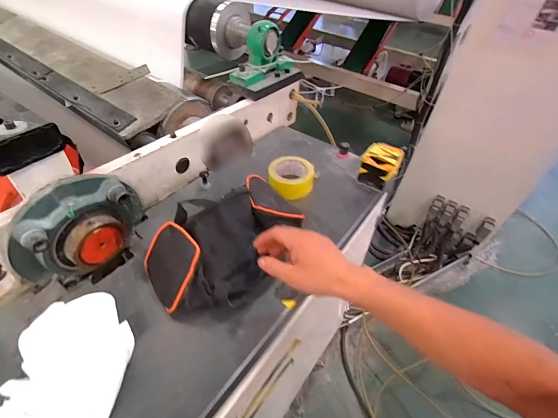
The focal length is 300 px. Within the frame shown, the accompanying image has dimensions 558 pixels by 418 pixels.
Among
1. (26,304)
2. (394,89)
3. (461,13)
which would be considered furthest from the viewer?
(394,89)

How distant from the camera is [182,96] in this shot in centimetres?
79.9

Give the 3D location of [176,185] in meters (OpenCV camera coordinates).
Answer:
(-0.251, -0.060, 0.726)

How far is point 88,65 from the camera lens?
915 millimetres

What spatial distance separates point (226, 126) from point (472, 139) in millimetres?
1137

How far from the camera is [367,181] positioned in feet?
2.51

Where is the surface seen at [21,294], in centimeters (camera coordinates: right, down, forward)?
(-45.9, 15.1, 53.7)

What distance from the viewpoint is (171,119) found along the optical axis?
80.7 cm

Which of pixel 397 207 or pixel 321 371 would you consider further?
pixel 397 207

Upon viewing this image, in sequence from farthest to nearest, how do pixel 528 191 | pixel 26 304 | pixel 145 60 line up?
pixel 528 191, pixel 145 60, pixel 26 304

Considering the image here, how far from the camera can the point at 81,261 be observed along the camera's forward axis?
531 millimetres

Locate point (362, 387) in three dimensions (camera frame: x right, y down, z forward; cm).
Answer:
(35.3, 74.9, 129.1)

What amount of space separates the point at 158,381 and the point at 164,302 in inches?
4.85

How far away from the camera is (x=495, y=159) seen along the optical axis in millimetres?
1262

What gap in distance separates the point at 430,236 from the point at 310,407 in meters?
1.12

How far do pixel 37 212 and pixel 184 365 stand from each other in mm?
341

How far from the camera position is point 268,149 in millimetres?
862

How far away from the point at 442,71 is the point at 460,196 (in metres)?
1.22

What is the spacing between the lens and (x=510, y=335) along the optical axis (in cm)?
32.3

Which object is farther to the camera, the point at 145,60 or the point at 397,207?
the point at 397,207

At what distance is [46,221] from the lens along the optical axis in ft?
1.61

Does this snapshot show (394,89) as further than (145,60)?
Yes

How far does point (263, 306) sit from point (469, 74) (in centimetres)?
125.5
